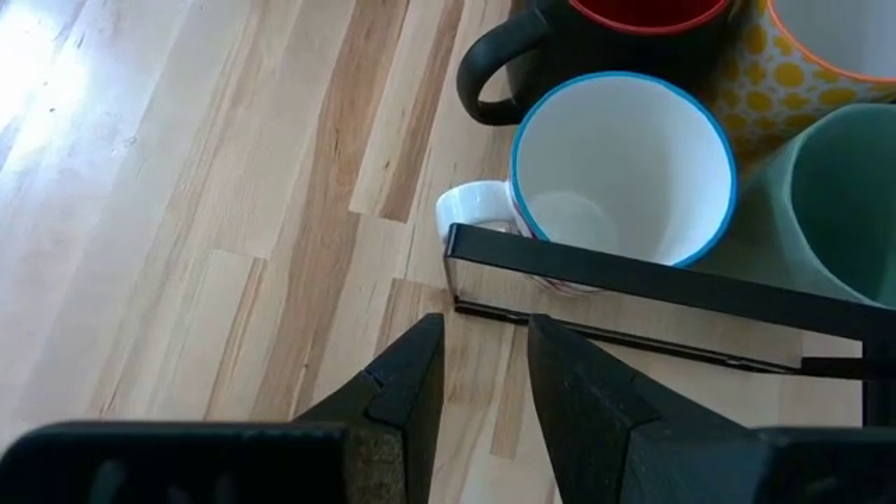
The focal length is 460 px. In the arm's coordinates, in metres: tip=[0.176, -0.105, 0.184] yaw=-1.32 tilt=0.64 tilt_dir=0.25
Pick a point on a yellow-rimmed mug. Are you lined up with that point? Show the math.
Yellow-rimmed mug: at (809, 60)
Going straight down, the gripper lands at: (468, 369)
Error right in the image ≈ 0.139 m
Error up in the image ≈ 0.118 m
Image right, in the arm's axes = (cos(yaw), sin(yaw)) = (cos(-1.32), sin(-1.32)) = (0.248, -0.969)
Image up, in the arm's axes = (-sin(yaw), cos(yaw)) = (0.969, 0.248)
Move = error right × image right + error up × image up = 0.139 × (0.248, -0.969) + 0.118 × (0.969, 0.248) = (0.149, -0.105) m
New position = tip + move = (0.176, -0.105) + (0.149, -0.105) = (0.325, -0.210) m
Length of the move = √(0.149² + (-0.105)²) = 0.182 m
Lined up (within 0.02 m)? 0.182 ≥ 0.02, so no
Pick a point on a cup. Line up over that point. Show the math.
Cup: at (618, 189)
Going straight down, the gripper lands at: (468, 369)
Error right in the image ≈ 0.077 m
Error up in the image ≈ 0.089 m
Image right, in the arm's axes = (cos(yaw), sin(yaw)) = (cos(-1.32), sin(-1.32)) = (0.248, -0.969)
Image up, in the arm's axes = (-sin(yaw), cos(yaw)) = (0.969, 0.248)
Move = error right × image right + error up × image up = 0.077 × (0.248, -0.969) + 0.089 × (0.969, 0.248) = (0.105, -0.053) m
New position = tip + move = (0.176, -0.105) + (0.105, -0.053) = (0.281, -0.158) m
Length of the move = √(0.105² + (-0.053)²) = 0.118 m
Lined up already (within 0.02 m)? 0.118 ≥ 0.02, so no
